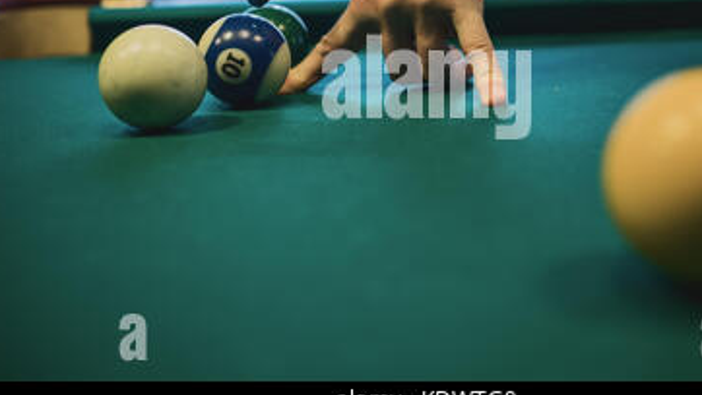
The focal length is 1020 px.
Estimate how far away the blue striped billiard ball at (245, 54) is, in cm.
58.5
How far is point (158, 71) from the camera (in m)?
0.525
